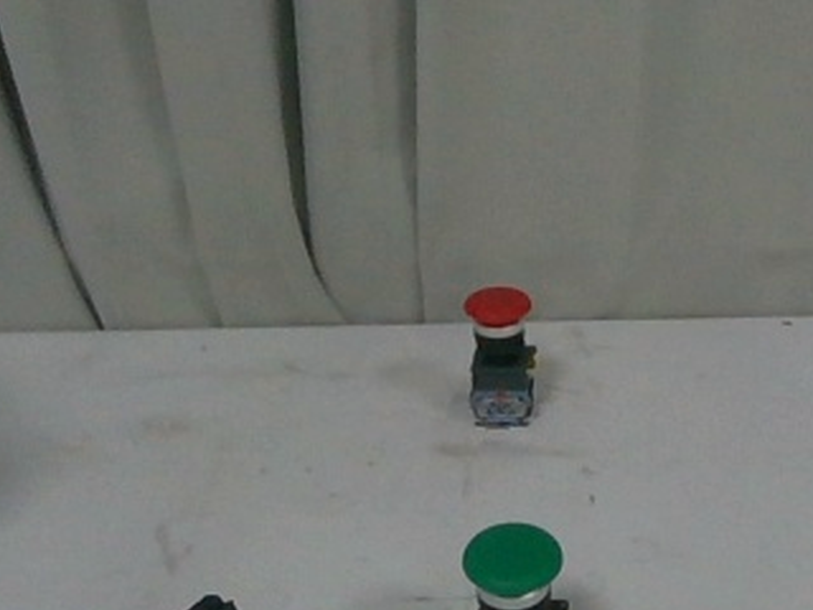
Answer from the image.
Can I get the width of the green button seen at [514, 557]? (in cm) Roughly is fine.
4cm
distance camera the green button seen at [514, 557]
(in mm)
388mm
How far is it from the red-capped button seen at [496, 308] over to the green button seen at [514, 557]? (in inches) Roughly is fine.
8in
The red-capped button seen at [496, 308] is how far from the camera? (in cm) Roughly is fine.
57cm
